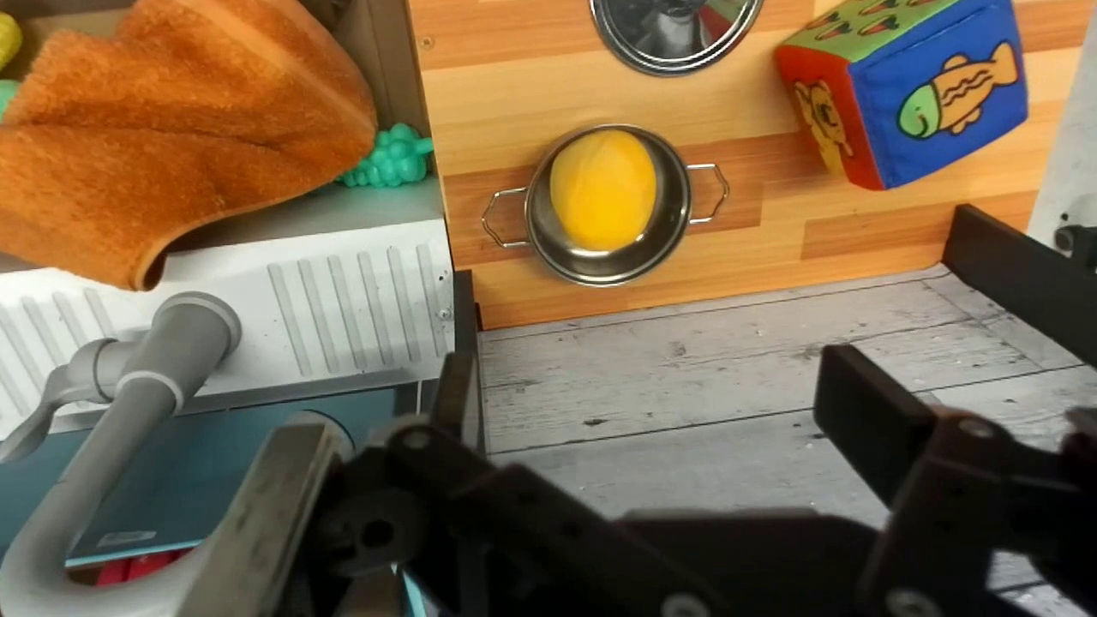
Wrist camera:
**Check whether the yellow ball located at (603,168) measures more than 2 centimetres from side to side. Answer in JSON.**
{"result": true}

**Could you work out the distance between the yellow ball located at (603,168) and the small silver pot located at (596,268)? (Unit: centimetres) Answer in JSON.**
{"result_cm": 6.8}

